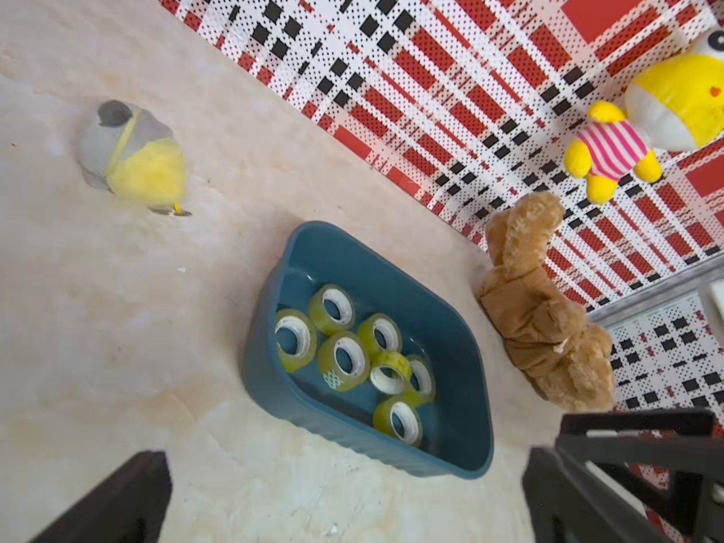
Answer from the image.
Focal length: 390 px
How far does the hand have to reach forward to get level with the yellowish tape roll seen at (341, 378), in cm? Estimated 19.9 cm.
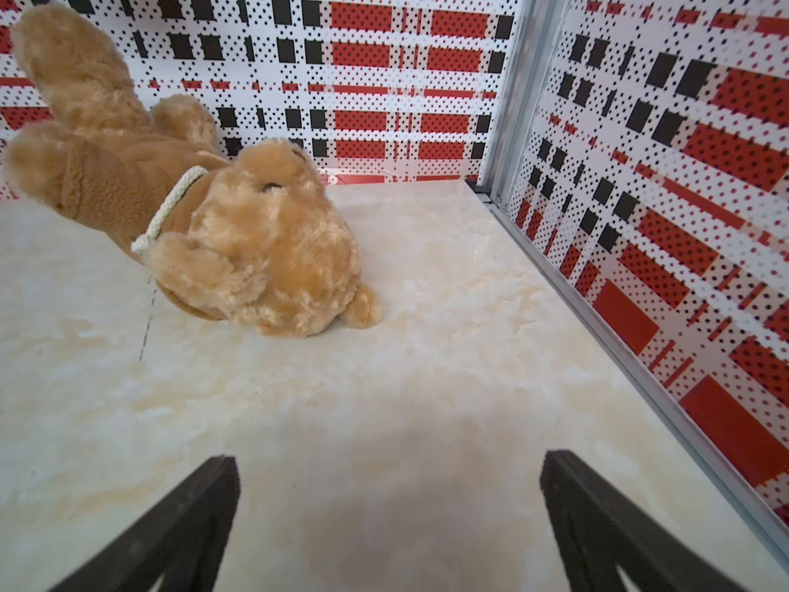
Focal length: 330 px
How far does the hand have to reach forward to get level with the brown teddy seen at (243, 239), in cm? Estimated 11.0 cm.
